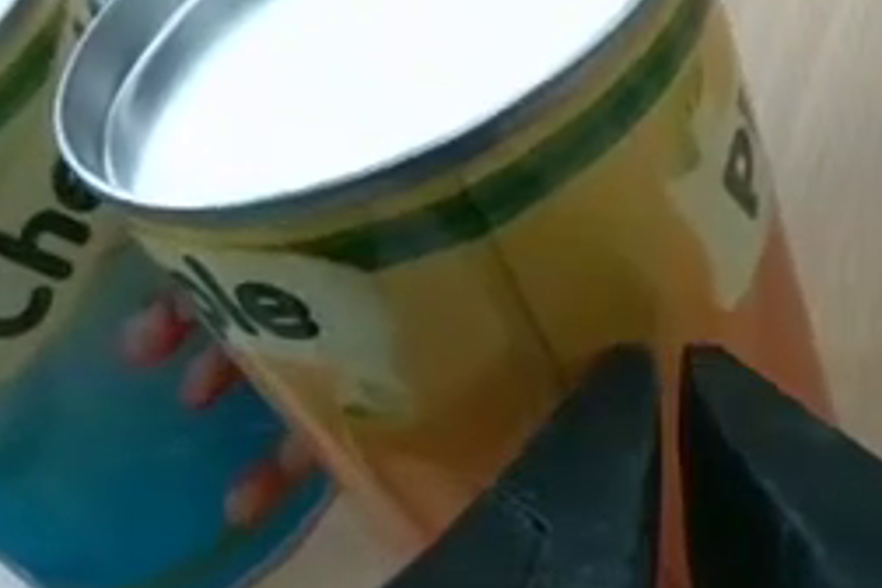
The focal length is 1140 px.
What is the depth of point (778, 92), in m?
0.233
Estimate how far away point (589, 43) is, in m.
0.093
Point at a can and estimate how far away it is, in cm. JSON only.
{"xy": [407, 120], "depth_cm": 10.0}
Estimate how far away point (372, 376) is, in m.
0.105
